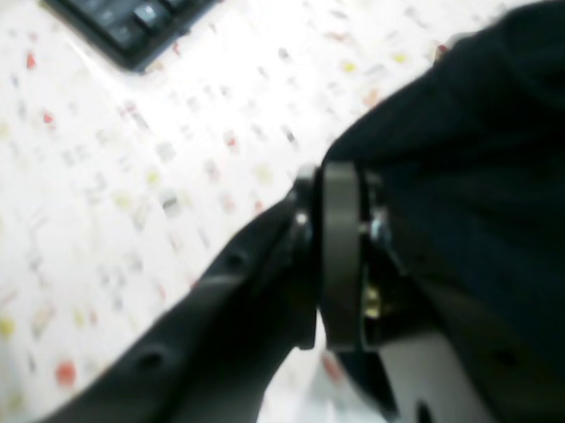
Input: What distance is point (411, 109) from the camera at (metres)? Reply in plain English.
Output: Point (411, 109) lies at roughly 0.242 m from the camera.
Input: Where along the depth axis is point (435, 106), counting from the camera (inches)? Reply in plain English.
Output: The camera is separated from point (435, 106) by 9.4 in.
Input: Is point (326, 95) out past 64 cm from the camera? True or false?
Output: False.
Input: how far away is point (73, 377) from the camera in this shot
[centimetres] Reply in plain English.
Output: The estimated depth of point (73, 377) from the camera is 26.0 cm.
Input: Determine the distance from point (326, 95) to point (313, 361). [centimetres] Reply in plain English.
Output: The straight-line distance between point (326, 95) and point (313, 361) is 16.3 cm.
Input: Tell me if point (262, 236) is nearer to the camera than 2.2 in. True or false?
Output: False.
